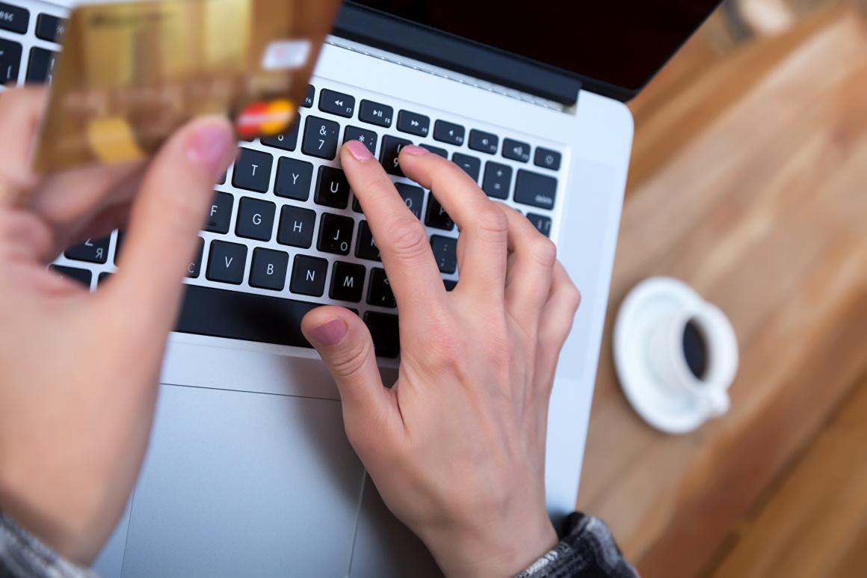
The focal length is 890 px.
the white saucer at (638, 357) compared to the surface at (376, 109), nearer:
The surface at (376, 109)
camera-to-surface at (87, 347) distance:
318 mm
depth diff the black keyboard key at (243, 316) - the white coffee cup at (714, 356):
-167 mm
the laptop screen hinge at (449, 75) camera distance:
492 mm
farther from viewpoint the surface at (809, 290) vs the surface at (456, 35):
The surface at (809, 290)
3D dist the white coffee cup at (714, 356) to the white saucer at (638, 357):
50 mm
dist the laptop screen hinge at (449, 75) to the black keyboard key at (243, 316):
174 mm
